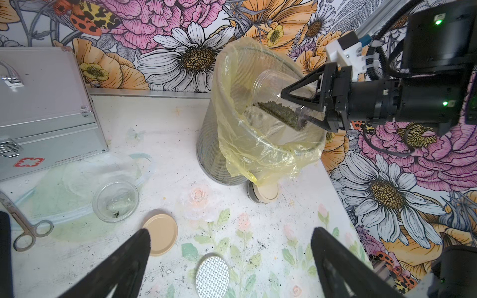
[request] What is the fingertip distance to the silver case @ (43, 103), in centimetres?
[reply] Roughly 38 cm
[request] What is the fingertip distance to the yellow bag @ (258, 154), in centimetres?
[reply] Roughly 18 cm
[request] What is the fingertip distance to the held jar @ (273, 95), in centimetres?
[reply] Roughly 31 cm
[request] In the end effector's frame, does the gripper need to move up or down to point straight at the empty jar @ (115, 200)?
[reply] Down
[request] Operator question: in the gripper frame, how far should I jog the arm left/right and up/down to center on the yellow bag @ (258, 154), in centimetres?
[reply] Right by 4 cm, down by 5 cm
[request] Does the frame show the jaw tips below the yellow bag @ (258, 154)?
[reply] Yes
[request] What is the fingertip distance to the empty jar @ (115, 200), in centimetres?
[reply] Roughly 40 cm
